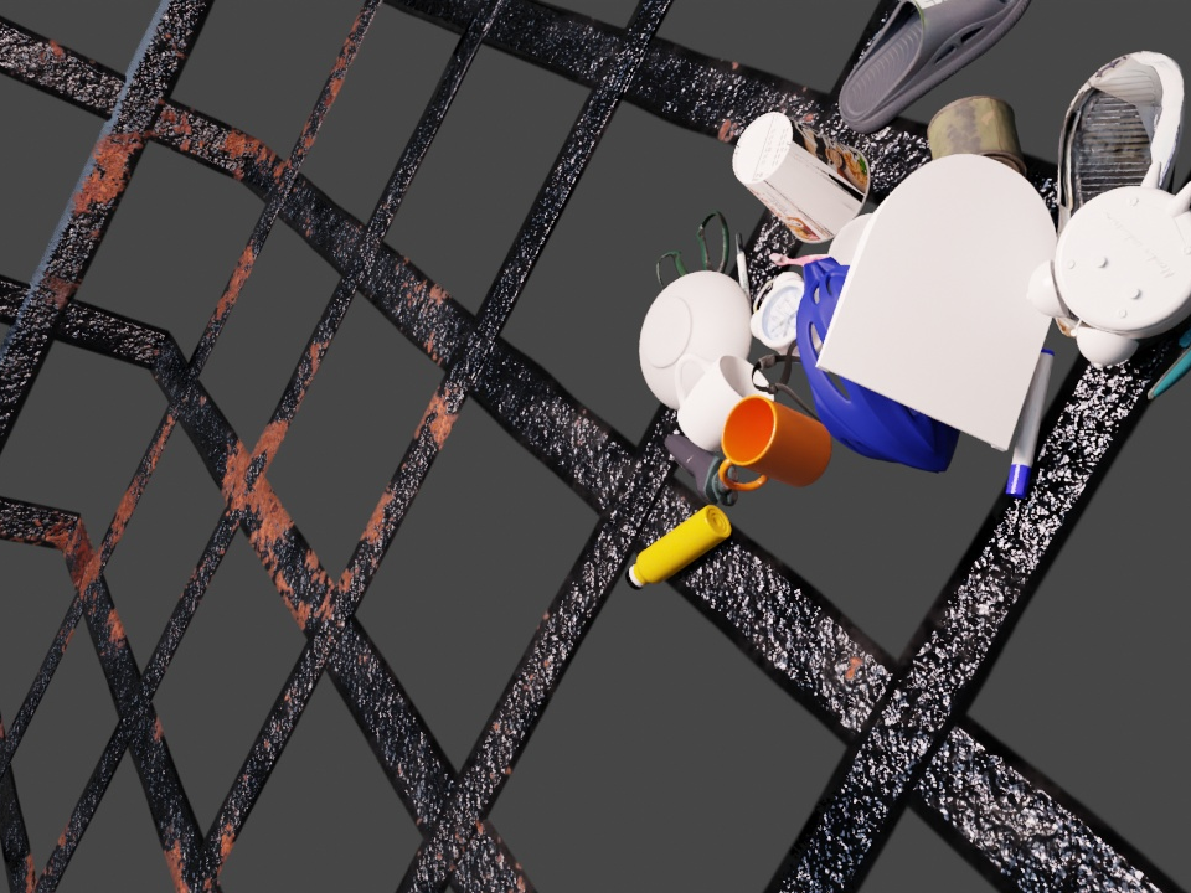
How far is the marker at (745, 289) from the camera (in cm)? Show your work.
Edges: (737, 235), (751, 336)
Real span across the line of sight ≈ 12.5 cm
Apparent span = √((751 − 737)² + (336 − 235)²) = 102 px
Focal length ≈ 1140 px
Depth = focal length × real span ÷ apparent span = 1140 × 12.5 ÷ 102 = 139.7 cm
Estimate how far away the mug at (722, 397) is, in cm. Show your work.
Edges: (751, 364), (689, 440)
Real span across the line of sight ≈ 11.3 cm
Apparent span = √((751 − 689)² + (440 − 364)²) = 98 px
Depth = focal length × real span ÷ apparent span = 1140 × 11.3 ÷ 98 = 131.4 cm
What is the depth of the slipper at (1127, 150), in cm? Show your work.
Edges: (1168, 56), (1060, 229)
Real span across the line of sight ≈ 18.8 cm
Apparent span = √((1168 − 1060)² + (229 − 56)²) = 204 px
Depth = focal length × real span ÷ apparent span = 1140 × 18.8 ÷ 204 = 105.1 cm
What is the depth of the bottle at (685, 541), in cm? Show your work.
Edges: (629, 583), (727, 515)
Real span across the line of sight ≈ 13.8 cm
Apparent span = √((727 − 629)² + (583 − 515)²) = 119 px
Depth = focal length × real span ÷ apparent span = 1140 × 13.8 ÷ 119 = 132.2 cm
